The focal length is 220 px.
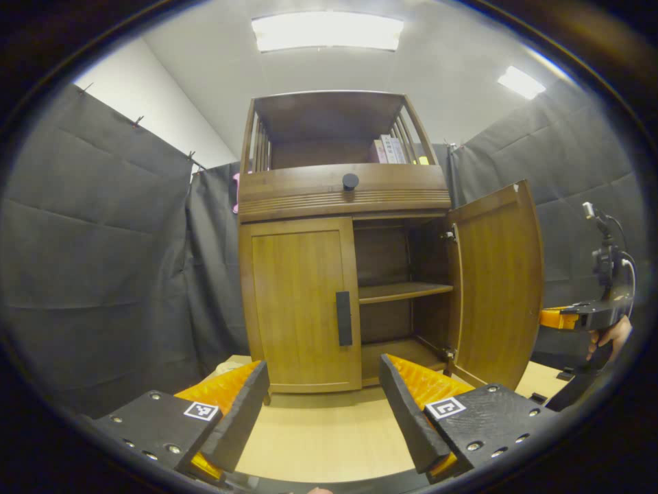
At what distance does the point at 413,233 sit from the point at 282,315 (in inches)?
23.15

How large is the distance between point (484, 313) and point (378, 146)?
30.45 inches

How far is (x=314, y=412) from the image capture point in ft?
1.525

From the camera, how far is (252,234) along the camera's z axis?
20.11 inches

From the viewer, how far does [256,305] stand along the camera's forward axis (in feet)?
1.601

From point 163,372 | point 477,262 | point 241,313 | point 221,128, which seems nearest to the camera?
point 477,262

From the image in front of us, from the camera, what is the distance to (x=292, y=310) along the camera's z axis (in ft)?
1.602

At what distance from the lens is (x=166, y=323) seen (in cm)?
86.5

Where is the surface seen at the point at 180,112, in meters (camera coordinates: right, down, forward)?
(-1.627, -1.750, 1.582)

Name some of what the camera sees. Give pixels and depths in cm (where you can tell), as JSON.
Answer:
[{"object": "brown wooden double-door shoe cabinet", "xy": [345, 199], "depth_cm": 53.4}, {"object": "pale wooden table", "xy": [323, 432]}]

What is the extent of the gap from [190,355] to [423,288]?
1275 mm

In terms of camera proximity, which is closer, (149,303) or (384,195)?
(384,195)

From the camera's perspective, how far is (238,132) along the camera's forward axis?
2596 millimetres

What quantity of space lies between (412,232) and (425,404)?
0.803m

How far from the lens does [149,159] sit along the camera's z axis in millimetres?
876

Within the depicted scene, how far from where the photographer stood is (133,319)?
2.148 feet

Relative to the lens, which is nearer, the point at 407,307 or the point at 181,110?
the point at 407,307

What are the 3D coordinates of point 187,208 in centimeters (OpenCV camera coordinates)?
(-98.2, -31.5, 128.1)
